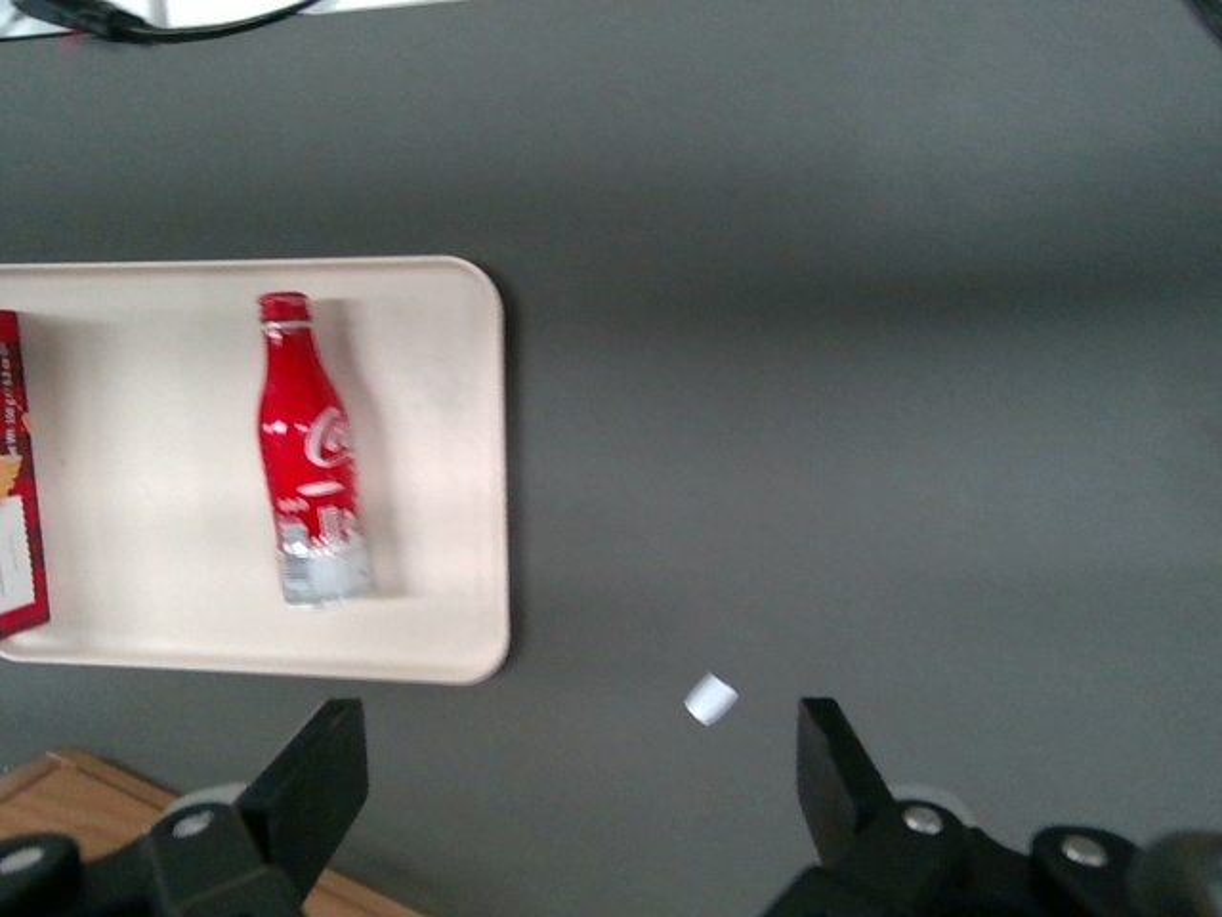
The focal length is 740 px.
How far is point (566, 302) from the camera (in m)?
0.457
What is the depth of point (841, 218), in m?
0.436
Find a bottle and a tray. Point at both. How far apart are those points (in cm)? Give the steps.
Bottle: pixel (312, 449), depth ≈ 44.5 cm
Tray: pixel (476, 478), depth ≈ 47.3 cm
Offset across the image ≈ 9.6 cm
Depth offset = 47.3 − 44.5 = 2.8 cm
Total distance = √(offset across the image² + depth offset²) = √(9.6² + 2.8²) = 10.0 cm
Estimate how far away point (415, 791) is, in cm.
49.5
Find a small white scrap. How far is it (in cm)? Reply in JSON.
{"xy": [713, 702], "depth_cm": 47.1}
